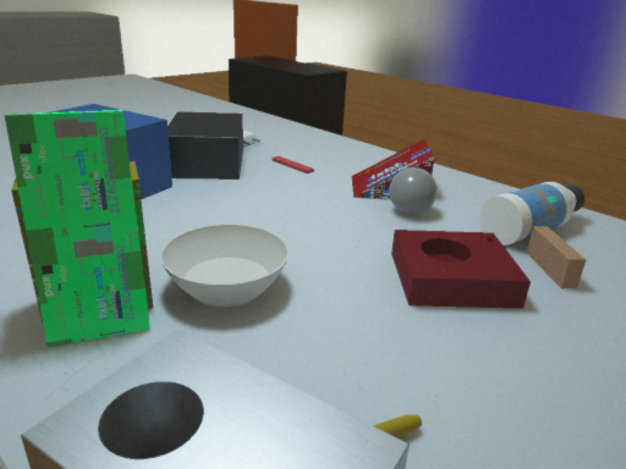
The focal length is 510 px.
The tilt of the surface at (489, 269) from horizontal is 0°.
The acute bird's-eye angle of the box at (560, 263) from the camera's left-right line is 85°.
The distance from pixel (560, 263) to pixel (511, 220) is 6.6 cm.
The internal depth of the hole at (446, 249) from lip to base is 1.5 cm.
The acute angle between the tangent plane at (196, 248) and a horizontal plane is 58°.
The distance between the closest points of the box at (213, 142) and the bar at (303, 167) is 4.0 cm.
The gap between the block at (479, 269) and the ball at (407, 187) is 6.9 cm.
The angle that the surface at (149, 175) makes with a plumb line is 0°.
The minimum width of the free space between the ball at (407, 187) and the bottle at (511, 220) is 4.9 cm.
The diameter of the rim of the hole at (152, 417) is 4.4 cm.
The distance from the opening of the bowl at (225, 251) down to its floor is 2.4 cm.
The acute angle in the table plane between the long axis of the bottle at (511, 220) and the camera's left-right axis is 34°.
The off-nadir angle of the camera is 64°.
